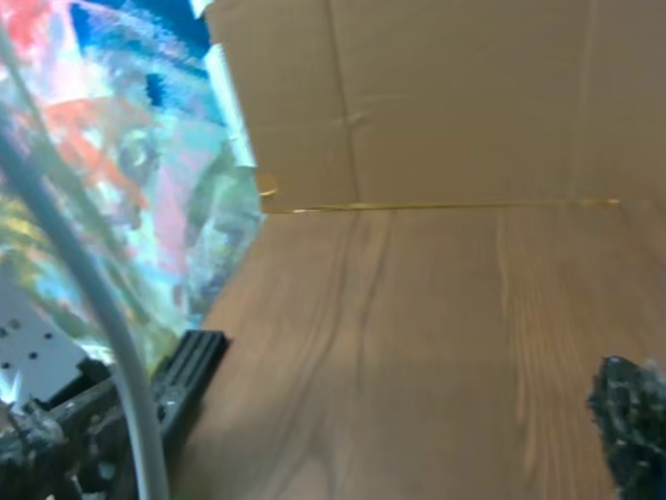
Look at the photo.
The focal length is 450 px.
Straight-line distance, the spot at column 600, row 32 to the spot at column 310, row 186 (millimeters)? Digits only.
551
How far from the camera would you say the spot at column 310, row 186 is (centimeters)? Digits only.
90.7
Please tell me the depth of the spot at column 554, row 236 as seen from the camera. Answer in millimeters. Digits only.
718
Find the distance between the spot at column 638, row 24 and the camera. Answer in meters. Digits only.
0.612
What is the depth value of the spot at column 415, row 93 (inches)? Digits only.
29.5
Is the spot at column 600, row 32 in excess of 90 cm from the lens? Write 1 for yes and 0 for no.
0
